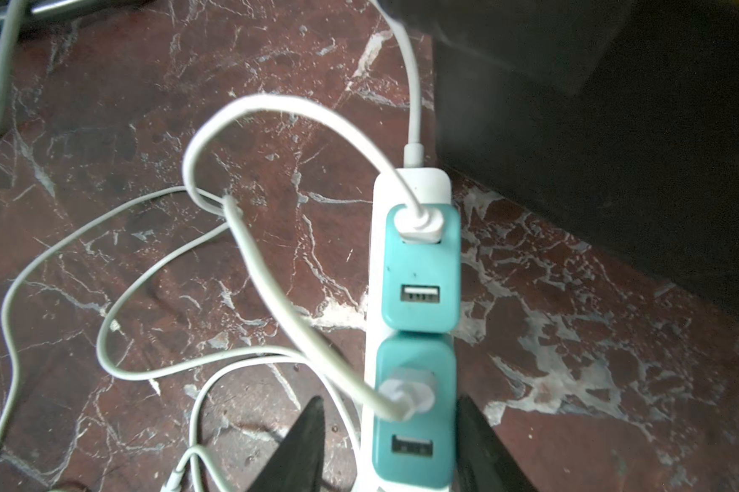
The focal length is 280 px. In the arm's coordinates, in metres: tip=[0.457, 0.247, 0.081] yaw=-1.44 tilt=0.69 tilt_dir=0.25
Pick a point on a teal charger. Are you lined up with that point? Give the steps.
Teal charger: at (436, 420)
Where the gripper would land if lowered straight down: (388, 410)
Offset right in the picture ≈ 0.015 m
Offset up in the picture ≈ 0.001 m
Picture right, in the arm's axes = (cos(yaw), sin(yaw)) = (cos(-1.44), sin(-1.44)) = (0.130, -0.991)
Picture up, in the arm's axes = (-sin(yaw), cos(yaw)) = (0.991, 0.130)
Move = offset right * picture right + offset up * picture up = 0.015 * (0.130, -0.991) + 0.001 * (0.991, 0.130) = (0.003, -0.015) m
Goal = tip + move = (0.457, 0.247) + (0.003, -0.015) = (0.460, 0.232) m
Distance to move = sqrt(0.003^2 + (-0.015)^2) = 0.015 m
Lined up (within 0.02 m)? 0.015 < 0.02, so yes
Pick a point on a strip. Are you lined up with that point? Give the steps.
Strip: at (421, 183)
Where the gripper would land if lowered straight down: (388, 410)
Offset right in the picture ≈ 0.013 m
Offset up in the picture ≈ 0.091 m
Picture right, in the arm's axes = (cos(yaw), sin(yaw)) = (cos(-1.44), sin(-1.44)) = (0.130, -0.991)
Picture up, in the arm's axes = (-sin(yaw), cos(yaw)) = (0.991, 0.130)
Move = offset right * picture right + offset up * picture up = 0.013 * (0.130, -0.991) + 0.091 * (0.991, 0.130) = (0.092, -0.001) m
Goal = tip + move = (0.457, 0.247) + (0.092, -0.001) = (0.549, 0.246) m
Distance to move = sqrt(0.092^2 + (-0.001)^2) = 0.092 m
Lined up (within 0.02 m)? 0.092 >= 0.02, so no
